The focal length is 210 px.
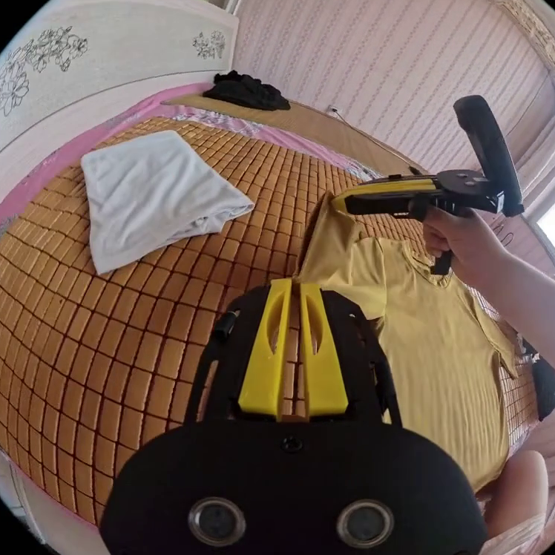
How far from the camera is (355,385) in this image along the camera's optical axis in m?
0.063

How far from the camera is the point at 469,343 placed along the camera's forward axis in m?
0.328

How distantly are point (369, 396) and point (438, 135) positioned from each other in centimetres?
195.9

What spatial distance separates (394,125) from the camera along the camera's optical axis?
3.776 feet

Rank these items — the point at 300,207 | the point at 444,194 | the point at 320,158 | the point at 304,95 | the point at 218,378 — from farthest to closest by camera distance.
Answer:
the point at 304,95
the point at 320,158
the point at 300,207
the point at 444,194
the point at 218,378

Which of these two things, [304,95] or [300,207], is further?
[304,95]

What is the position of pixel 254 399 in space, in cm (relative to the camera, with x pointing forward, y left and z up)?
(6.2, 0.9, -4.0)

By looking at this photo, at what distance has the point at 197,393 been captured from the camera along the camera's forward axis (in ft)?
0.213

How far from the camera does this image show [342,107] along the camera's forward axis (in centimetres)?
115.4

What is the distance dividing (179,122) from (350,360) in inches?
28.02

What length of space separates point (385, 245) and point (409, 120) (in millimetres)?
1479

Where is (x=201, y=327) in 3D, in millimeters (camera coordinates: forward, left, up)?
(214, 82, -53)

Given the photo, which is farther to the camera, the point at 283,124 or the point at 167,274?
the point at 283,124

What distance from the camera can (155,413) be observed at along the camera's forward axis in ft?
0.499

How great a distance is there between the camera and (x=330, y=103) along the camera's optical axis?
1147 millimetres

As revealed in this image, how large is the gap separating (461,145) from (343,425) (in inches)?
82.87

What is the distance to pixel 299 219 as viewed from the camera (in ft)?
1.195

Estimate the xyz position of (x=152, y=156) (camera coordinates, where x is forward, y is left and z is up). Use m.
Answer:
(0.323, 0.243, 0.227)

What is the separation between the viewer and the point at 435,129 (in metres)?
1.059

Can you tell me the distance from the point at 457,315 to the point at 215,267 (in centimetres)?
51.8

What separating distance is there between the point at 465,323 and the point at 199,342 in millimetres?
552

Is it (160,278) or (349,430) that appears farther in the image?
(160,278)

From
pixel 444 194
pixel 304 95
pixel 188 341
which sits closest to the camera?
pixel 444 194
